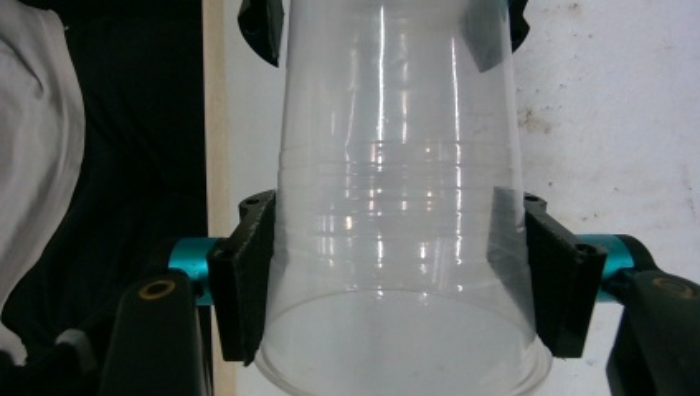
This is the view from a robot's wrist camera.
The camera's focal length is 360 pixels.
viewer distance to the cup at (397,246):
83 mm
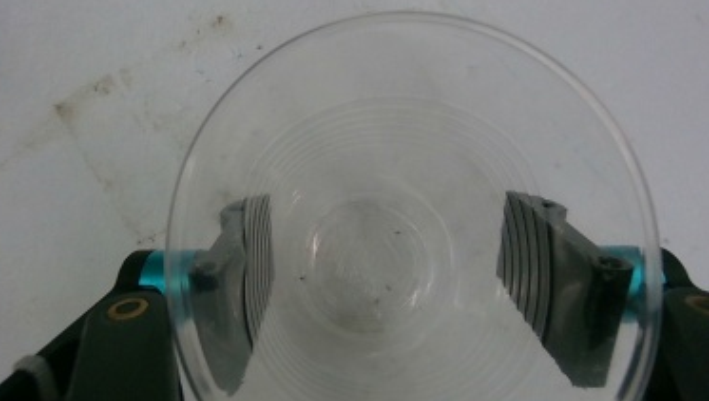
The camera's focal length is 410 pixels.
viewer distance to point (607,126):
169 mm
